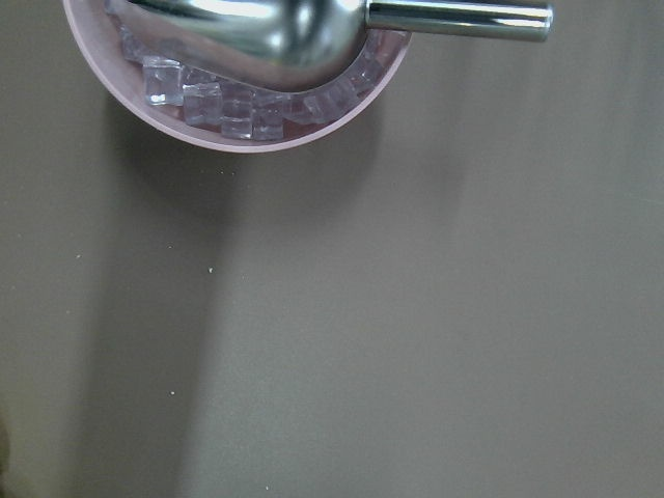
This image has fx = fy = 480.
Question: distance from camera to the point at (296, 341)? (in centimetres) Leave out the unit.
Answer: 37.0

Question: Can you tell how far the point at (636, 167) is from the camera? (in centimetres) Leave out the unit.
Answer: 37.9

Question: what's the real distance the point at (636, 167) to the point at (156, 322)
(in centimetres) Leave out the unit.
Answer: 39.3

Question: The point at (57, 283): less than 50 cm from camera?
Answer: Yes

